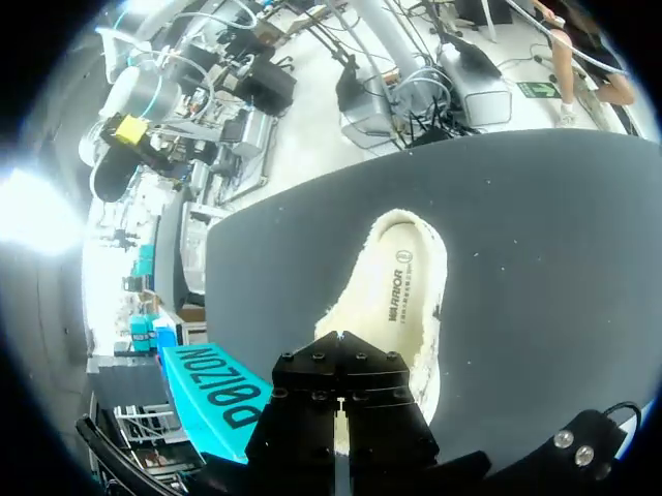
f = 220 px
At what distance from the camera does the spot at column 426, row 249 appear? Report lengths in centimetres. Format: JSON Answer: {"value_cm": 16.1}
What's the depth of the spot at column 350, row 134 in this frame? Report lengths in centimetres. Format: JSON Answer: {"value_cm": 89.4}
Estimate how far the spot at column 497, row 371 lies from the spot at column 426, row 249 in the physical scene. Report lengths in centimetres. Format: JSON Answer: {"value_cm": 15.2}
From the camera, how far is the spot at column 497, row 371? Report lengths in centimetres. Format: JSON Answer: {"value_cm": 15.1}
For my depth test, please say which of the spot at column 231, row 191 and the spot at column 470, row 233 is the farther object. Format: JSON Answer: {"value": "spot at column 231, row 191"}
